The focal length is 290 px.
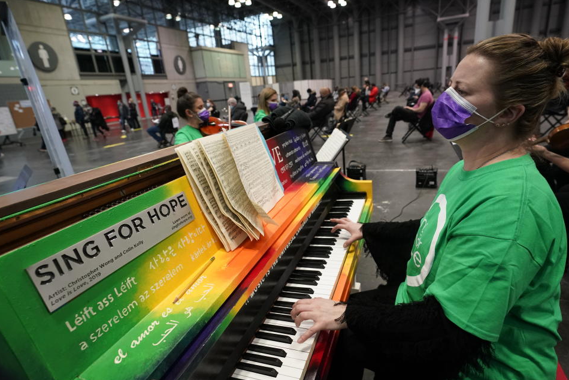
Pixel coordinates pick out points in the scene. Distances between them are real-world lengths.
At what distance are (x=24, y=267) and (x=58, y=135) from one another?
4.67m

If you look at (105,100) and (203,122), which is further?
(105,100)

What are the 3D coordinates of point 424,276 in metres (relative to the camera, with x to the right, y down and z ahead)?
(0.52, 0.32, 1.09)

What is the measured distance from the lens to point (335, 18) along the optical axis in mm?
27969

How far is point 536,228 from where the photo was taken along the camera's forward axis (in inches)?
32.4

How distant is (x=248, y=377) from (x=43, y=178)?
8.86m

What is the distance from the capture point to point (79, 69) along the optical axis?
17031mm

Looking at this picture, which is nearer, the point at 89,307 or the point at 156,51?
the point at 89,307

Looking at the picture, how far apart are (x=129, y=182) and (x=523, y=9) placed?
105 feet

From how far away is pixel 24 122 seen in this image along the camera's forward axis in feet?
46.4

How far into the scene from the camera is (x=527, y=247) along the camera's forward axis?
808mm

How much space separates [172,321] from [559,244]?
1.21 metres

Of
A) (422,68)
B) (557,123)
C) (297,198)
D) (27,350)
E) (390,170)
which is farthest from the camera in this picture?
(422,68)

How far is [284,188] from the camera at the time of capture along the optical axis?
76.2 inches

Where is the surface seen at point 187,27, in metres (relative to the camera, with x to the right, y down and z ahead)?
(-8.03, -13.50, 24.45)

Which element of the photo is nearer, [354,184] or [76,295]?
[76,295]

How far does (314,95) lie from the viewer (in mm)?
13992

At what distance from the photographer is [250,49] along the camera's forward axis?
30281 mm

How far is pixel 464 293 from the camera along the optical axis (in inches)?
32.9

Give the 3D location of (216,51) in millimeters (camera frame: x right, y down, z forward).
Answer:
(-5805, -11836, 25140)

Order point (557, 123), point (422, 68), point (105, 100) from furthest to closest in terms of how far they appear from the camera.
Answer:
point (422, 68) → point (105, 100) → point (557, 123)

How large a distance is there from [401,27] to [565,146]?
2792 centimetres

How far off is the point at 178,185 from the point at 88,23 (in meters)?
22.2
